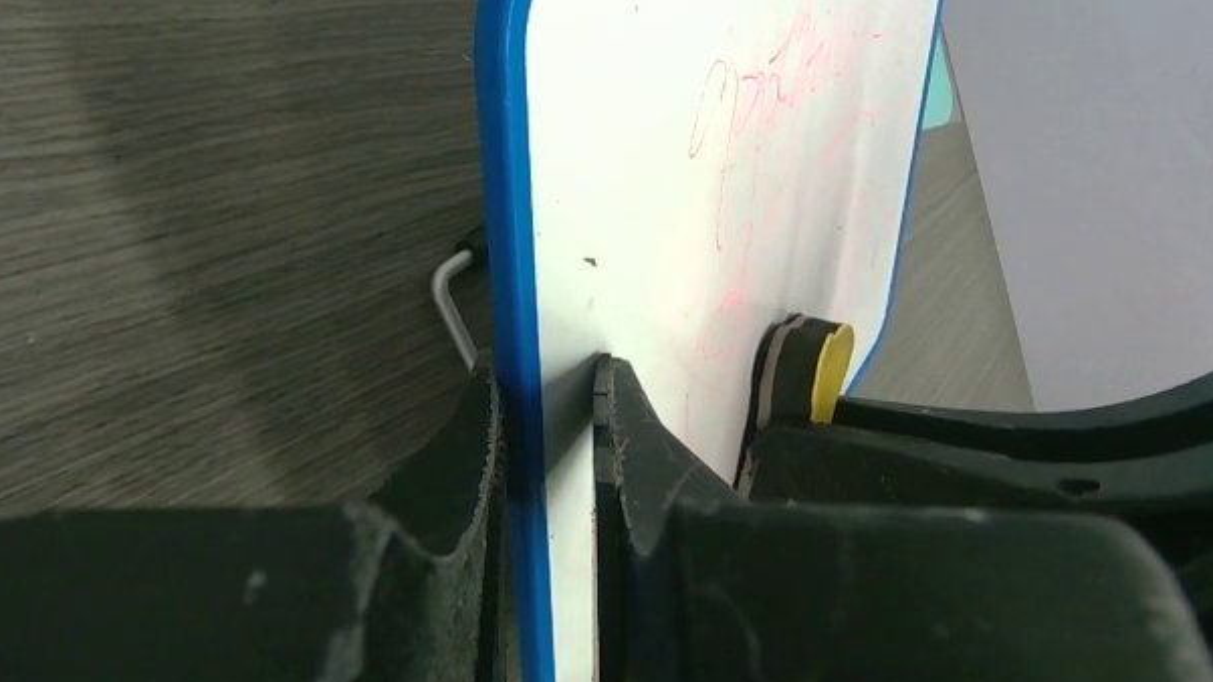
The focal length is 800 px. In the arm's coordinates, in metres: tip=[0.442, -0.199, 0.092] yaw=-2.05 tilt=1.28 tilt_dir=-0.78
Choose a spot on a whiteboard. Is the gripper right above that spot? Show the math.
Whiteboard: at (703, 59)
Where the gripper would land: (339, 407)
Error right in the image ≈ 0.008 m
Error up in the image ≈ 0.057 m
Image right, in the arm's axes = (cos(yaw), sin(yaw)) = (cos(-2.05), sin(-2.05)) = (-0.461, -0.887)
Image up, in the arm's axes = (-sin(yaw), cos(yaw)) = (0.887, -0.461)
Move = error right × image right + error up × image up = 0.008 × (-0.461, -0.887) + 0.057 × (0.887, -0.461) = (0.047, -0.033) m
New position = tip + move = (0.442, -0.199) + (0.047, -0.033) = (0.489, -0.232) m
Distance to move = √(0.047² + (-0.033)²) = 0.057 m
Lined up (within 0.02 m)? 0.057 ≥ 0.02, so no
